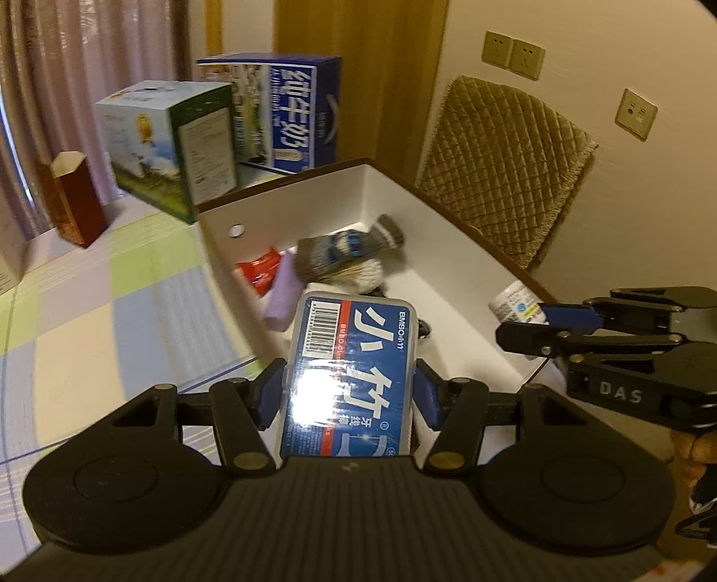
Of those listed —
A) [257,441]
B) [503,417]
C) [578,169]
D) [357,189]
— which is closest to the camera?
[257,441]

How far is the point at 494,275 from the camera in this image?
33.3 centimetres

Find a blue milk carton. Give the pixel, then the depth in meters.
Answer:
(291, 112), 0.501 meters

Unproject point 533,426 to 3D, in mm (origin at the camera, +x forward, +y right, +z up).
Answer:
(67, 44, -34)

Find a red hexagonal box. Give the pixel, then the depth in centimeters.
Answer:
(74, 201), 37.6 centimeters

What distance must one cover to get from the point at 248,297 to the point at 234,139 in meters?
0.275

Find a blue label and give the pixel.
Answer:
(350, 371)

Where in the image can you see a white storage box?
[403,188]

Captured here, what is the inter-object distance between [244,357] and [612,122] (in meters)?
0.816

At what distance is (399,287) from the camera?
17.00 inches

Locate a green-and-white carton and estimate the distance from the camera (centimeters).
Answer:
(175, 143), 38.4 centimeters

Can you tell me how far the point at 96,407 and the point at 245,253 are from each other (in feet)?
0.894

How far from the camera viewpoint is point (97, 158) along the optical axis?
100.4cm

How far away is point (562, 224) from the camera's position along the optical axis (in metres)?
0.708

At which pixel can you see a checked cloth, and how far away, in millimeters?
(112,305), 369 millimeters

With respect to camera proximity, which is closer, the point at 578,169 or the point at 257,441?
the point at 257,441

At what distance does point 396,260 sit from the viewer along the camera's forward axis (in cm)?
46.2

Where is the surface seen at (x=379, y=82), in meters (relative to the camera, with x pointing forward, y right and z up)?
(0.720, 0.073, 0.501)

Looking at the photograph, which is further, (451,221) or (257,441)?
(451,221)

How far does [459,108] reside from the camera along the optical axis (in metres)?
0.744

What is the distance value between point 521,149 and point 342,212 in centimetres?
49.6

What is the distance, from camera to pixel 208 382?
12.65 inches

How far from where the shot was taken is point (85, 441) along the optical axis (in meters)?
0.052
